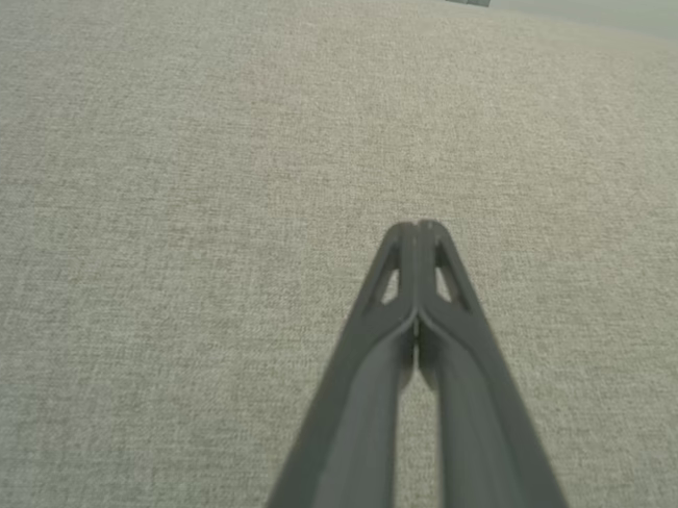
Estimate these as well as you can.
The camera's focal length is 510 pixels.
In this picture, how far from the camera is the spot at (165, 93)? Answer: about 24 cm
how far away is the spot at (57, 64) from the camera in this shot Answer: about 25 cm
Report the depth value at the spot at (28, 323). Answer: about 16 cm
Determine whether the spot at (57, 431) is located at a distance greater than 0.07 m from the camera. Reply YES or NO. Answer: YES
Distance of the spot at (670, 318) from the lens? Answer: about 18 cm
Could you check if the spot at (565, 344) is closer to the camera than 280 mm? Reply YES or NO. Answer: YES
